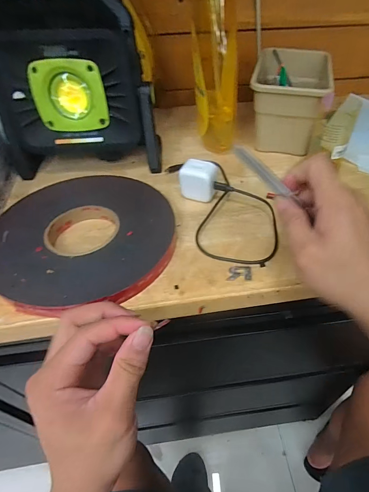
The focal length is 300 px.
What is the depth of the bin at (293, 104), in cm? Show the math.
Edge pixels: (292, 48), (292, 155)
Physical size ≈ 17.0 cm
Apparent size = 155 − 48 = 107 px
Depth = focal length × physical size / apparent size = 300 × 17.0 / 107 = 47.7 cm
